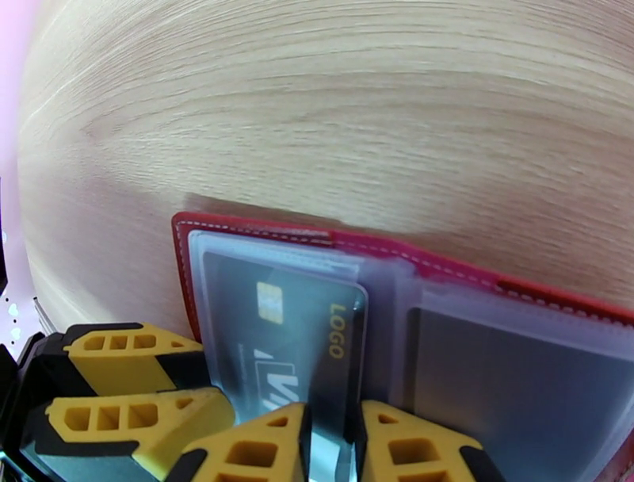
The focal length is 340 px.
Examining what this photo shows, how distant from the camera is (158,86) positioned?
10.2 cm

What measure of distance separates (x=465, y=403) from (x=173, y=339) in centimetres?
10.7

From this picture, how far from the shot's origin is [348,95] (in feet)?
0.24

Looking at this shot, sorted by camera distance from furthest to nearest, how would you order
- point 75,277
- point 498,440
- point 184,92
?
point 75,277 → point 184,92 → point 498,440

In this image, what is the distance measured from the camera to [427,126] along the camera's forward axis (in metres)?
0.07

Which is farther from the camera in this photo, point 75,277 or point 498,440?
point 75,277

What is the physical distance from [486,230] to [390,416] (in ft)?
0.17

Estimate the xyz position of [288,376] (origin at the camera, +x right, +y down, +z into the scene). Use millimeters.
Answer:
(-12, 38, 95)

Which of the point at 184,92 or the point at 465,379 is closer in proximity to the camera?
the point at 465,379

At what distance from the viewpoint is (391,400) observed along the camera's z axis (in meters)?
0.08

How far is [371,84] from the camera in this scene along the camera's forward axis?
0.07 metres

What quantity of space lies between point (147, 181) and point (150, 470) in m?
0.10

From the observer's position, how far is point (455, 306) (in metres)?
0.07

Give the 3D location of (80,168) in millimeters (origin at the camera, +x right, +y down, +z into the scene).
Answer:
(-150, -49, 152)

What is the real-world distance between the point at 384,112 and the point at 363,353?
6.0 centimetres

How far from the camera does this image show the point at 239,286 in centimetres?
9.5

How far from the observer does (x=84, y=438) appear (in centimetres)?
6.0

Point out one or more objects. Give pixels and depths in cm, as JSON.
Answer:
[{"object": "dark credit card", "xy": [288, 333], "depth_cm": 9.1}]
